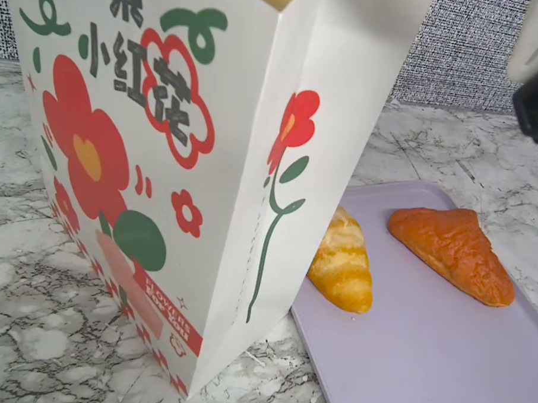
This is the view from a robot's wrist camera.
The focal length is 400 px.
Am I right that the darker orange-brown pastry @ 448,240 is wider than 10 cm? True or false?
False
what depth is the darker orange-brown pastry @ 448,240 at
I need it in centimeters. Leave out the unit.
41.7
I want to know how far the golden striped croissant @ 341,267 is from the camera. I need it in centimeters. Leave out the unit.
36.1
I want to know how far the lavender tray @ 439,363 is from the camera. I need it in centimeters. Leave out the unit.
36.6
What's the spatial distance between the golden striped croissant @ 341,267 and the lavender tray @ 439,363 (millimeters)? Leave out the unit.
123
